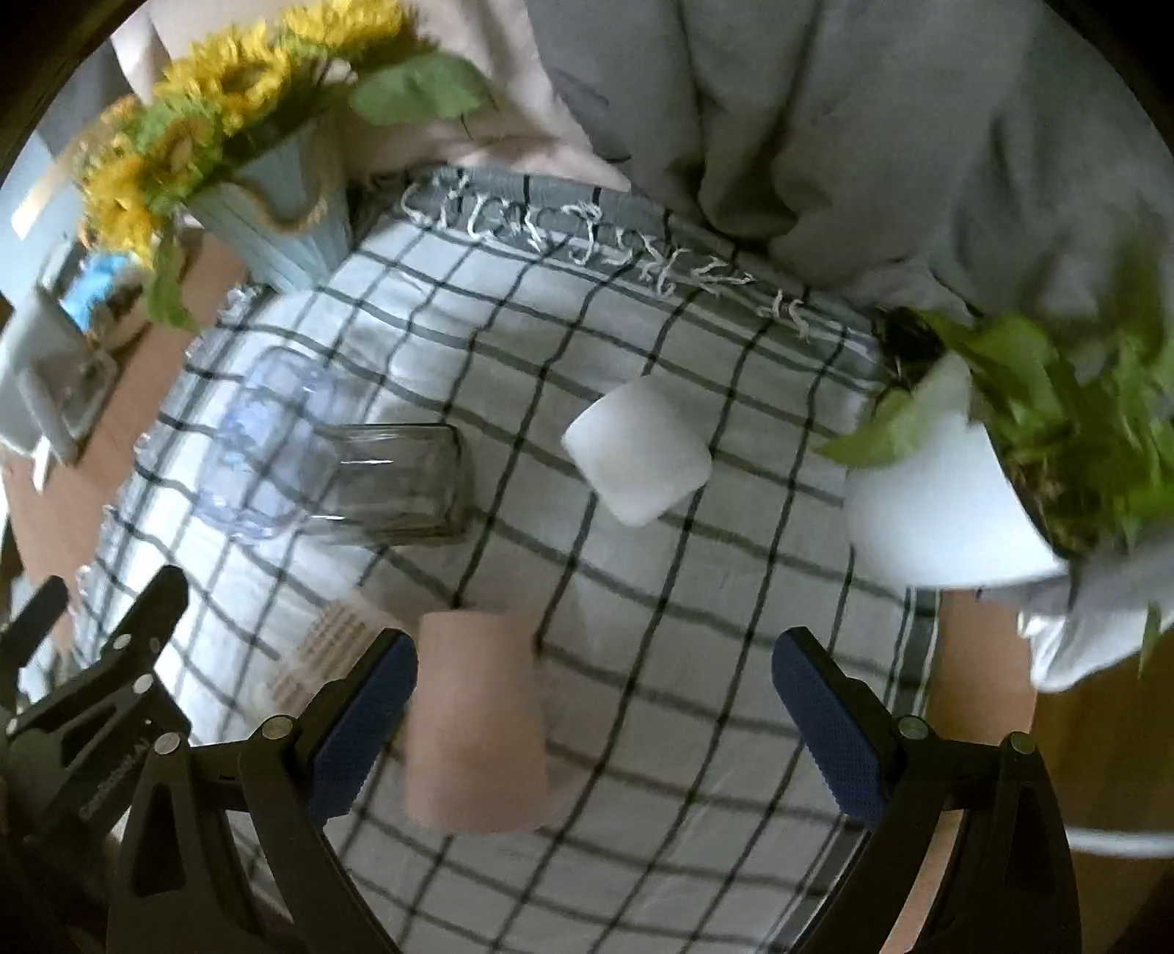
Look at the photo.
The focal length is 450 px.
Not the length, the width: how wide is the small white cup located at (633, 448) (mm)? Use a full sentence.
The small white cup located at (633, 448) is approximately 61 mm in width.
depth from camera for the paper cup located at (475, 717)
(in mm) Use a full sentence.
The picture puts the paper cup located at (475, 717) at a depth of 178 mm.
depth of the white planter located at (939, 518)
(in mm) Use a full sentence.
The white planter located at (939, 518) appears at a camera distance of 182 mm.
